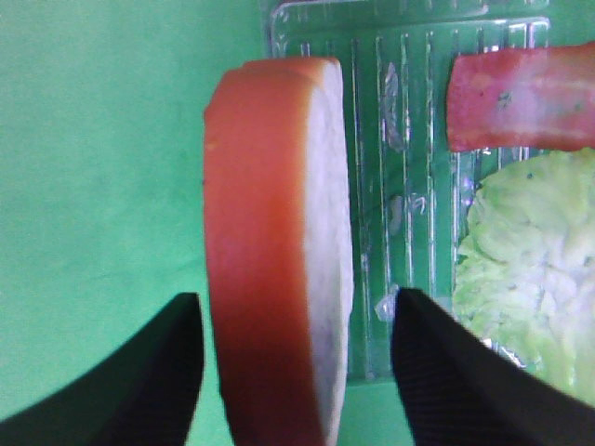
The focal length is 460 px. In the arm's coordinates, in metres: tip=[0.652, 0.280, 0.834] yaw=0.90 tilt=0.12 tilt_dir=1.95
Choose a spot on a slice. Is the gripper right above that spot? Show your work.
Slice: at (279, 251)
Spot straight below the gripper: (295, 323)
Gap right in the picture ~ -0.005 m
Gap up in the picture ~ 0.034 m
Picture right, in the arm's axes = (cos(yaw), sin(yaw)) = (cos(0.90), sin(0.90)) = (0.622, 0.783)
Picture up, in the arm's axes = (-sin(yaw), cos(yaw)) = (-0.783, 0.622)
Move = gap right * picture right + gap up * picture up = -0.005 * (0.622, 0.783) + 0.034 * (-0.783, 0.622) = (-0.030, 0.017) m
Goal = tip + move = (0.652, 0.280) + (-0.030, 0.017) = (0.622, 0.297) m
Distance to move = sqrt((-0.030)**2 + 0.017**2) = 0.034 m
Lined up (within 0.02 m)? 0.034 >= 0.02, so no
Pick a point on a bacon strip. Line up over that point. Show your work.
Bacon strip: at (521, 98)
Spot straight below the gripper: (295, 323)
Gap right in the picture ~ 0.109 m
Gap up in the picture ~ 0.056 m
Picture right, in the arm's axes = (cos(yaw), sin(yaw)) = (cos(0.90), sin(0.90)) = (0.622, 0.783)
Picture up, in the arm's axes = (-sin(yaw), cos(yaw)) = (-0.783, 0.622)
Move = gap right * picture right + gap up * picture up = 0.109 * (0.622, 0.783) + 0.056 * (-0.783, 0.622) = (0.024, 0.120) m
Goal = tip + move = (0.652, 0.280) + (0.024, 0.120) = (0.676, 0.400) m
Distance to move = sqrt(0.024**2 + 0.120**2) = 0.122 m
Lined up already (within 0.02 m)? 0.122 >= 0.02, so no
